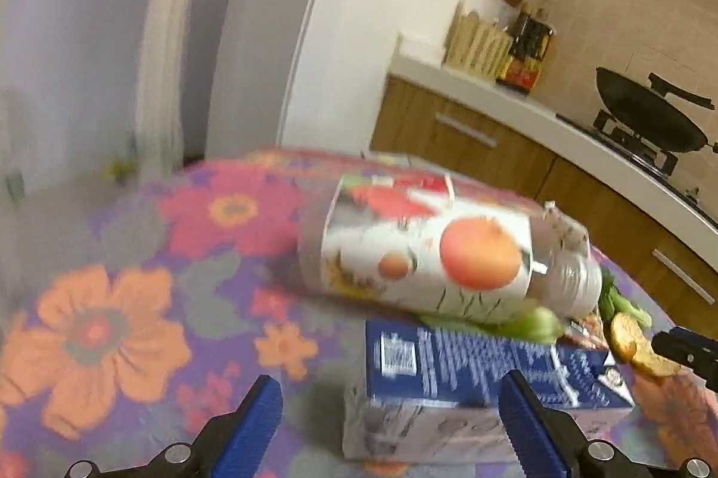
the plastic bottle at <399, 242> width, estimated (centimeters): 6.7
